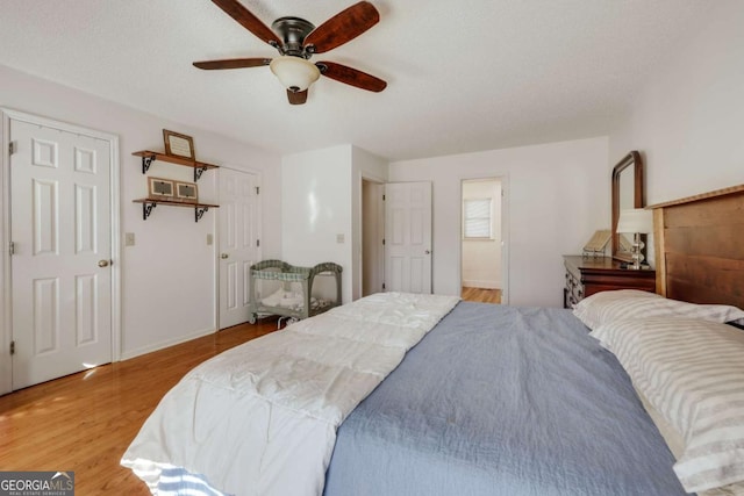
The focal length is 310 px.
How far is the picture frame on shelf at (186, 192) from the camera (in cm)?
319.9
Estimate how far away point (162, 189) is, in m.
2.99
